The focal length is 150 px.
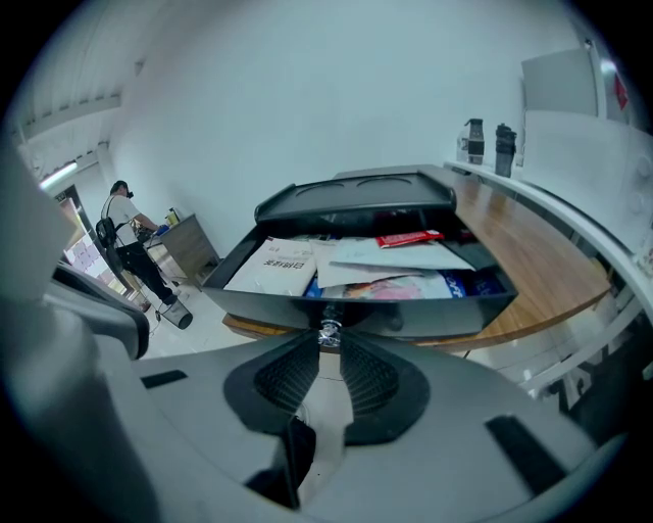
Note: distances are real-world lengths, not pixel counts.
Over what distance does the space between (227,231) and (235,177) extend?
606mm

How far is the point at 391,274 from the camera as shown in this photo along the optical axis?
123 millimetres

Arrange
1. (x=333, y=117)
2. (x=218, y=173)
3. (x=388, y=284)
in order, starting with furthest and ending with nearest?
(x=218, y=173) → (x=333, y=117) → (x=388, y=284)

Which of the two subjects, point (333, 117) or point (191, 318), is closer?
point (333, 117)

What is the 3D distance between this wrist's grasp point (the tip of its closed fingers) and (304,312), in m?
0.017

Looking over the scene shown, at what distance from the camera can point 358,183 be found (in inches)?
9.24

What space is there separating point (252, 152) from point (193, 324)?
1.534 m

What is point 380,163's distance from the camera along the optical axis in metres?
0.826

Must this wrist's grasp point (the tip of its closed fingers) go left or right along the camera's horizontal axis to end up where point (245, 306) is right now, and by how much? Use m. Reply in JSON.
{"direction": "left", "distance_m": 0.067}

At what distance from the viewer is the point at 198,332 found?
1.004m

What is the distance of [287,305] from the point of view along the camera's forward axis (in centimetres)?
11.2

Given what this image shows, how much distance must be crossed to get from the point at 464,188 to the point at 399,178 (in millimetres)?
337

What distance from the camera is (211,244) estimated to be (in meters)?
1.588

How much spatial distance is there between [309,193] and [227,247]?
1732 mm

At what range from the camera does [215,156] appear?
938mm

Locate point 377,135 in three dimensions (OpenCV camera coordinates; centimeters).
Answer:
(27.6, -69.8, 72.8)

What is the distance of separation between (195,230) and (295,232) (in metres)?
1.869

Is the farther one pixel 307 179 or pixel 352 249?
pixel 307 179

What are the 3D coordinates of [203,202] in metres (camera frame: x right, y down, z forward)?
(-1.239, -0.540, 1.237)

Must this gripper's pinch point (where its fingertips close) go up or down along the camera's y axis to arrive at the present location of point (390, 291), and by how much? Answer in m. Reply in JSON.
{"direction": "up", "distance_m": 0.026}

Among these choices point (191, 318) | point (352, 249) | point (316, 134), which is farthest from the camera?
point (191, 318)

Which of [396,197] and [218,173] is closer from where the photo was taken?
[396,197]

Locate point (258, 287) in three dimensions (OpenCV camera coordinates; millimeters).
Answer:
(-66, 28, 136)

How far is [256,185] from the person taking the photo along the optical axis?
41.46 inches

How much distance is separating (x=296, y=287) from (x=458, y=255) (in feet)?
0.506

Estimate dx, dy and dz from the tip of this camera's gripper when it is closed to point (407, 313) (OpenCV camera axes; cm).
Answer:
(6.1, -1.5, -1.0)

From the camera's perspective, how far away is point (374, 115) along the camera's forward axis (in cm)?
66.2
